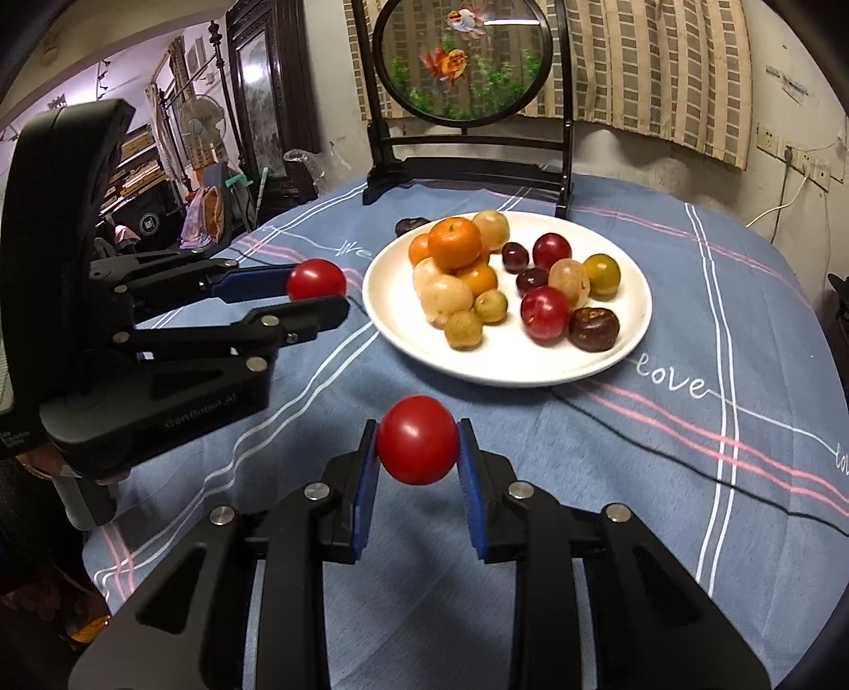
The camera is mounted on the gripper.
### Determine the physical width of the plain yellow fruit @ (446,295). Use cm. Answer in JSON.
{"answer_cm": 3.8}

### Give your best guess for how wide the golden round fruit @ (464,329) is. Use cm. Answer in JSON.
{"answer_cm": 2.8}

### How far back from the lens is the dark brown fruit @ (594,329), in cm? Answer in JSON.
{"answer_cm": 21.0}

